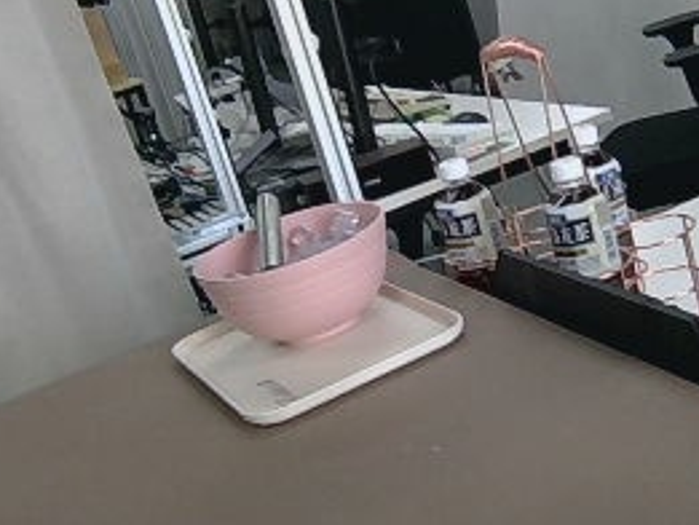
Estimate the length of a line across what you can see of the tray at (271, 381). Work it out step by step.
Real size ≈ 26.1 cm
Opposite edges: (204, 382), (462, 324)
Size in pixels = √((462 - 204)² + (382 - 324)²) = 264 px
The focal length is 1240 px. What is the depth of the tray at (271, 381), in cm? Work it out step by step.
Depth = focal length · real size / size in pixels = 1240 · 26.1 / 264 = 122.6 cm
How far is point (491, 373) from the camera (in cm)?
103.0
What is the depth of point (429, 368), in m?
1.080
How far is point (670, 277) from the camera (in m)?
1.356
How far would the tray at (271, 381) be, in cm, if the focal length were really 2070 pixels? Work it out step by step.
Depth = focal length · real size / size in pixels = 2070 · 26.1 / 264 = 204.6 cm
